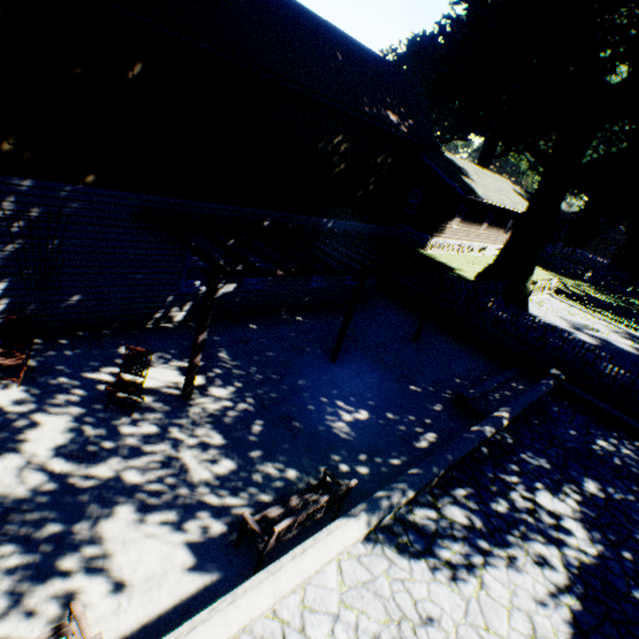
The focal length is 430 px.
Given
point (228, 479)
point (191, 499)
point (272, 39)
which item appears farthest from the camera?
point (272, 39)

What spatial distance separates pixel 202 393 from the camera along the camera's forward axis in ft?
32.5

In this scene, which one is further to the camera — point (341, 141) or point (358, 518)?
point (341, 141)

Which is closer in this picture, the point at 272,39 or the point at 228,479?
the point at 228,479

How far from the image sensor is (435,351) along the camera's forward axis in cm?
1619

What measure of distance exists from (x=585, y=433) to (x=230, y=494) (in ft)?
31.5

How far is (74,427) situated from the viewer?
8010 mm

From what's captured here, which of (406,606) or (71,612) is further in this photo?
(406,606)

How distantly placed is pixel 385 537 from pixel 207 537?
270cm

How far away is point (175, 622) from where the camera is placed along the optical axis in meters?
5.67

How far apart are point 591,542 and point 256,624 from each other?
6.26 m

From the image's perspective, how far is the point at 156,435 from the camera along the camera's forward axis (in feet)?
27.5

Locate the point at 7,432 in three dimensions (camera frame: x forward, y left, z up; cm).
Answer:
(751, 512, -184)

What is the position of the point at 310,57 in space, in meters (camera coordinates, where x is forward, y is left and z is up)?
(11.85, 0.23, 7.38)

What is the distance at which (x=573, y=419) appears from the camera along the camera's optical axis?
12080 mm

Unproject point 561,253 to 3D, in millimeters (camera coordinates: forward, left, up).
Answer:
(62863, -36875, 10121)

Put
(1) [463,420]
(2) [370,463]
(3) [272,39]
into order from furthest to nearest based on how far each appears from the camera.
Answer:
(1) [463,420] → (3) [272,39] → (2) [370,463]

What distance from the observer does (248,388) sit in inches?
417

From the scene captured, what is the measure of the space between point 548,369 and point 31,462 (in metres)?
16.0

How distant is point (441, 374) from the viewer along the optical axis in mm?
14539

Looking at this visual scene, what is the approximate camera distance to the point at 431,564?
6.25 metres

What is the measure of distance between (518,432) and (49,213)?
11532 mm

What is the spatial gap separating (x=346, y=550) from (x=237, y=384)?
5.40 m
